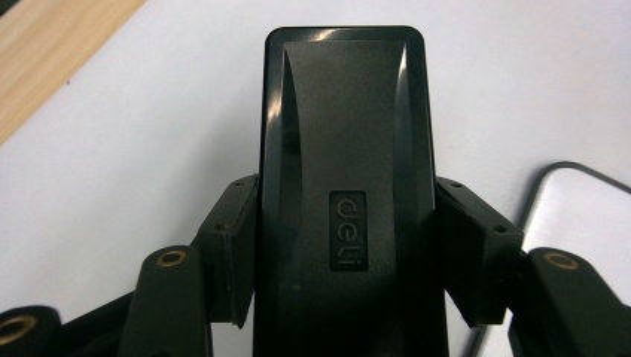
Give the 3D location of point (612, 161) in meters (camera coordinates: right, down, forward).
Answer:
(0.161, -0.009, 0.174)

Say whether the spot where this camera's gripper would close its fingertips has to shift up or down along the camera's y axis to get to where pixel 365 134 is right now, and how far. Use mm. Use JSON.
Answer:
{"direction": "up", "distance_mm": 19}

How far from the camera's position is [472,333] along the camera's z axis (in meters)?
0.145

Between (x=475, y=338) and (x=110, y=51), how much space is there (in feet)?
0.810

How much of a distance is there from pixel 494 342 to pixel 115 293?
175mm

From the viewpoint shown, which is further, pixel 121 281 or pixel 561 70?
pixel 561 70

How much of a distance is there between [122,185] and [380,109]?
14.3 centimetres

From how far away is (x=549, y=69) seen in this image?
0.628ft

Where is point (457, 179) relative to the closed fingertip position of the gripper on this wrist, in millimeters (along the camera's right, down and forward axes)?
(65, -7, 56)

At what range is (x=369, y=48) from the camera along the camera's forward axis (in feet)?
0.288

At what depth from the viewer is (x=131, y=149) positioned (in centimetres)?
17.1

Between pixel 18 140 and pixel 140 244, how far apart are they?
92 mm

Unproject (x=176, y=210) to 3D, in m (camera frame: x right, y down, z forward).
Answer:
(-0.070, 0.016, 0.162)

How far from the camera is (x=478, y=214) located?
6.9 centimetres

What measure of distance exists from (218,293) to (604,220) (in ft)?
0.624

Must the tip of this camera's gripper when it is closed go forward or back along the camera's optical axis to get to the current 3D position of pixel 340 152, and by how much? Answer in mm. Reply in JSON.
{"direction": "back", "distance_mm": 31}

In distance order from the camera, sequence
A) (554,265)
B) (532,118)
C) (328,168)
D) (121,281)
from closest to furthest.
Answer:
(554,265) < (328,168) < (121,281) < (532,118)

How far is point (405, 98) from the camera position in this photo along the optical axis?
85 millimetres

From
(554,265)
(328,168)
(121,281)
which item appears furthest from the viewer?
(121,281)

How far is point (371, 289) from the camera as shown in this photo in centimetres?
7.6

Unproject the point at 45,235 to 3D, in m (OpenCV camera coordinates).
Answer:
(-0.133, 0.028, 0.157)

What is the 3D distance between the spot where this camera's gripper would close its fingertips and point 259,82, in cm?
10.4

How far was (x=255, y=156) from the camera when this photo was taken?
17.1cm

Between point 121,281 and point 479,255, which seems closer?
point 479,255

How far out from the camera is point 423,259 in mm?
77

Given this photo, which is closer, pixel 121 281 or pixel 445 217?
pixel 445 217

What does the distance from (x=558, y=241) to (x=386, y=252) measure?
0.428 feet
